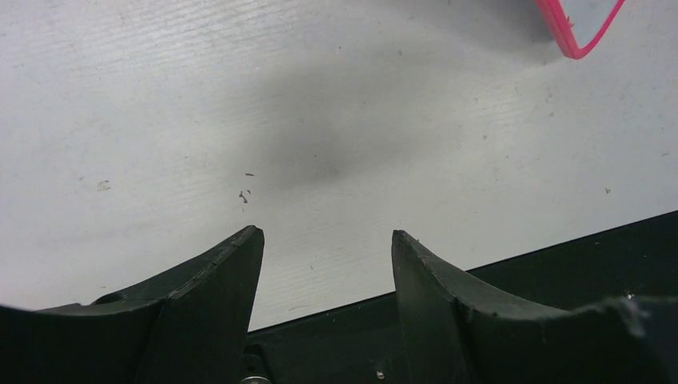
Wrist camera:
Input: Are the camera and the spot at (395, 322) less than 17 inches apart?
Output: Yes
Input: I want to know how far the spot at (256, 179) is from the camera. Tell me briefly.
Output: About 8.8 inches from the camera.
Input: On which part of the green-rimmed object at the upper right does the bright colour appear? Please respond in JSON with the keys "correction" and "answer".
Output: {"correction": "The object at the upper right has a pink rim, not a green one.", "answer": "The bright colour appears along its edge."}
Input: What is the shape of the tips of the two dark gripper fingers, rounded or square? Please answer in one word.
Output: Rounded
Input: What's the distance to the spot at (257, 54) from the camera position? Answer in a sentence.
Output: The camera is 7.7 inches from the spot at (257, 54).
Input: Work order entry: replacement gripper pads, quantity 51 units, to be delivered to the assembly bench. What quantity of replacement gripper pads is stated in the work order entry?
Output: 51 units
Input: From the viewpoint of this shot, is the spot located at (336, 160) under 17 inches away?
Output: Yes
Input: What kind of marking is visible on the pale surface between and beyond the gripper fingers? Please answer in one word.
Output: Specks
